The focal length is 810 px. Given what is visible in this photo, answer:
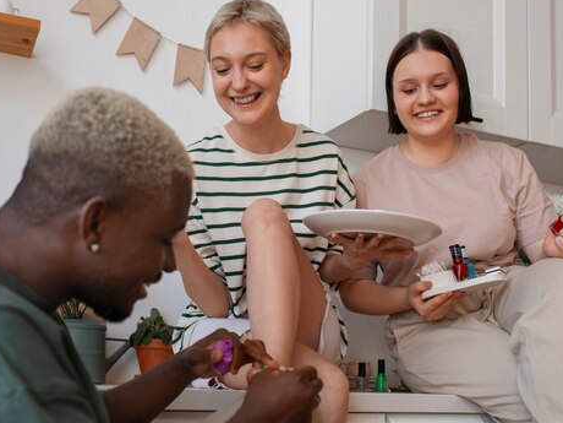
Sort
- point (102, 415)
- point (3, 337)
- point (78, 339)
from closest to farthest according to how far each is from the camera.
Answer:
point (3, 337) < point (102, 415) < point (78, 339)

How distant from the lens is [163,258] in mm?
774

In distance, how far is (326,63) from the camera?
2.09 m

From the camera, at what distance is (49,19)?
1880 mm

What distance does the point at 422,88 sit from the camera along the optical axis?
178 cm

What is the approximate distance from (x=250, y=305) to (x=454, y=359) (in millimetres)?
515

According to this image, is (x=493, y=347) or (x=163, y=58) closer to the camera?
(x=493, y=347)

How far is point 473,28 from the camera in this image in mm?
2044

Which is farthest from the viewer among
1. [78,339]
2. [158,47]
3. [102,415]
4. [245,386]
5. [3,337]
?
[158,47]

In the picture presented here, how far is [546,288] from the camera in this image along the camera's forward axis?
4.82 feet

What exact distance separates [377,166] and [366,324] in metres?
0.49

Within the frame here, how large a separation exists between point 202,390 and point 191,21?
3.51ft

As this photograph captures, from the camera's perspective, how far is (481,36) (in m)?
2.05

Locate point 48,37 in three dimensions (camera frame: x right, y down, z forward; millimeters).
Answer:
(-541, -403, 1873)

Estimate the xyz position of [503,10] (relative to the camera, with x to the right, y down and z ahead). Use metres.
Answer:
(0.58, -0.52, 2.09)

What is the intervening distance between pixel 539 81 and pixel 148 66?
1.02m

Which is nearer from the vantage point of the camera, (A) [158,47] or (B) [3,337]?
(B) [3,337]

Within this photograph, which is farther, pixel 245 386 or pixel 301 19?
pixel 301 19

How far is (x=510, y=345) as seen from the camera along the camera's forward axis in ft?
4.90

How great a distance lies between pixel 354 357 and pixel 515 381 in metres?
0.66

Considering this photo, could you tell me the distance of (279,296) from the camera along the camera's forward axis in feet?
4.13

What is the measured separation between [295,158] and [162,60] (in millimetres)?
539

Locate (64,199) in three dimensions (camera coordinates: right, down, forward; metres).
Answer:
(-0.19, -0.01, 0.70)
